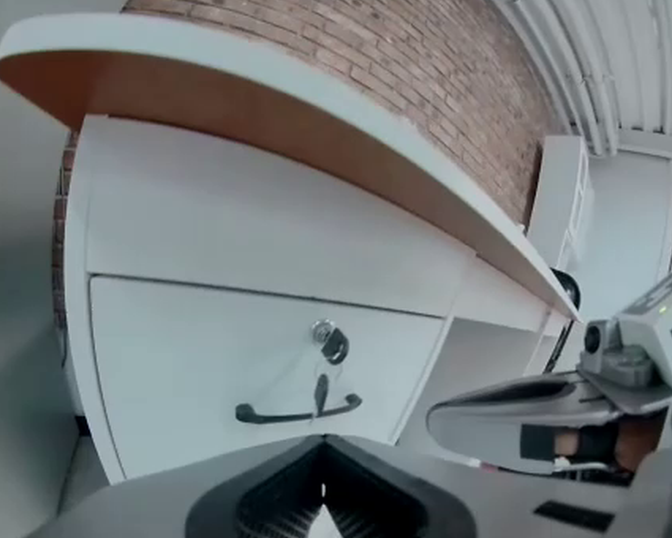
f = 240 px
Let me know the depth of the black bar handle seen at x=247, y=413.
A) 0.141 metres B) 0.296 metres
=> A
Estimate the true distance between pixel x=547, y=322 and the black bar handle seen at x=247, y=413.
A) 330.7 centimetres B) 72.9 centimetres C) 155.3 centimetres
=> B
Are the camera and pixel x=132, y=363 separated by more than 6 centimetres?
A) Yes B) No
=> A
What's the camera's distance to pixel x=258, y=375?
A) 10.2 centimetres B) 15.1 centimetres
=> B
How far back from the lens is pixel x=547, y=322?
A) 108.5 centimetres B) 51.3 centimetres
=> B
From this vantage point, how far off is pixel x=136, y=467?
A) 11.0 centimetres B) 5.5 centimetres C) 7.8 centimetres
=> A
